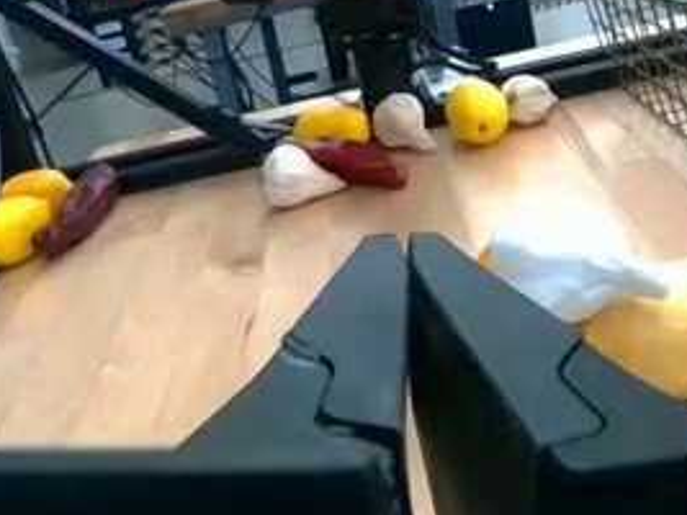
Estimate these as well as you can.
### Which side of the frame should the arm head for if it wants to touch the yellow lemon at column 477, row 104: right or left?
right

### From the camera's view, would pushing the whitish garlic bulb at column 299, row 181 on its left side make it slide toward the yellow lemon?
yes

